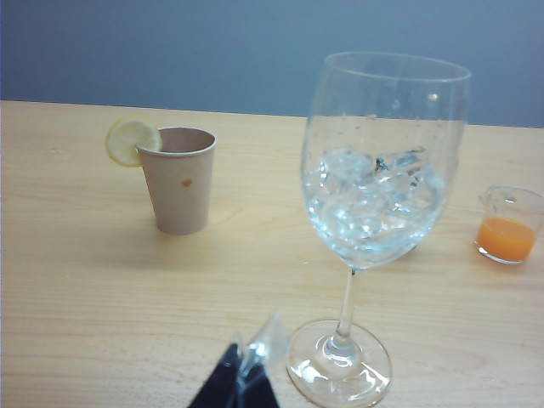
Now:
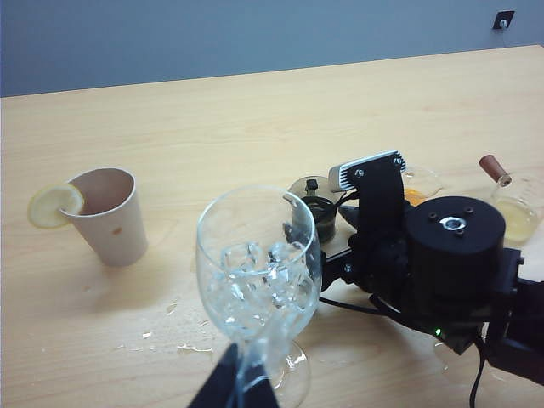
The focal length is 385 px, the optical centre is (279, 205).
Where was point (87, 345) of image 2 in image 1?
[126, 297]
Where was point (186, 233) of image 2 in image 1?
[250, 218]
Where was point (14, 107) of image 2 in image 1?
[98, 109]
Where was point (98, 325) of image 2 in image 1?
[143, 281]
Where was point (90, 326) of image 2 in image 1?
[134, 280]
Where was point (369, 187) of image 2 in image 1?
moved
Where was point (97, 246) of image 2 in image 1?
[160, 201]
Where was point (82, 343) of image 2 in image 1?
[122, 294]
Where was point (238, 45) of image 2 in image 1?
hidden
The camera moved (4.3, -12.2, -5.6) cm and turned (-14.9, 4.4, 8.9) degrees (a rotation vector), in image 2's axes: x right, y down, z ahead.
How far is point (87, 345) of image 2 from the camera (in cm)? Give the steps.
Match in image 1: (126, 297)
Lens distortion: small
With the camera's turn undone = (126, 297) rotated by (14.9, -4.4, -8.9) degrees = (105, 221)
Disparity in y = 221 - 345 = -124 px
Pixels from centre = 221 - 205 = 16 px
Depth = (focal length · move down - pixels from centre · move ahead) / disparity = (385 · (-12.2) - 16 · (-5.6)) / (-124) = (-4697 - (-89.6)) / (-124) = -4607.4 / (-124) = 37.2 cm
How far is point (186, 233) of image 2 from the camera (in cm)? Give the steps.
Match in image 1: (250, 218)
Lens distortion: small
With the camera's turn undone = (250, 218) rotated by (14.9, -4.4, -8.9) degrees = (213, 123)
Disparity in y = 123 - 233 = -110 px
Pixels from centre = 123 - 205 = -82 px
Depth = (focal length · move down - pixels from centre · move ahead) / disparity = (385 · (-12.2) - (-82) · (-5.6)) / (-110) = (-4697 - 459.2) / (-110) = -5156.2 / (-110) = 46.9 cm
